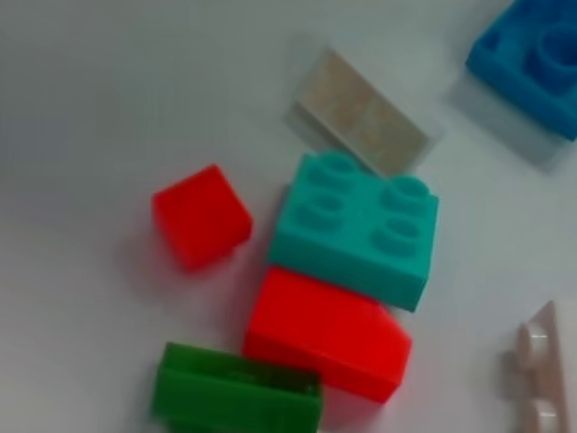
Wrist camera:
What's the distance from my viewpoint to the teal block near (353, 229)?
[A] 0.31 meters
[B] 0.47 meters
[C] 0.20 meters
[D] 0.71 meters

C

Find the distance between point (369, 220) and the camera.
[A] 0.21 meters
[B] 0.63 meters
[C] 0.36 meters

A

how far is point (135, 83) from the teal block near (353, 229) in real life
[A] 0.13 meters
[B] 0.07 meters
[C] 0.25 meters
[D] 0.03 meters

B

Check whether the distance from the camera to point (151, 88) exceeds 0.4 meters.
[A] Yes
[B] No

B

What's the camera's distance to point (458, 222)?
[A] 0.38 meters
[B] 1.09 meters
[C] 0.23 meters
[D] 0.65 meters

C

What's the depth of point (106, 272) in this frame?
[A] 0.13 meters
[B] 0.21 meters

B

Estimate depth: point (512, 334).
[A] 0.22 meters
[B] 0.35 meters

A

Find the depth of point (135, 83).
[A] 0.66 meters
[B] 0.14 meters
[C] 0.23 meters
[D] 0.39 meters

C

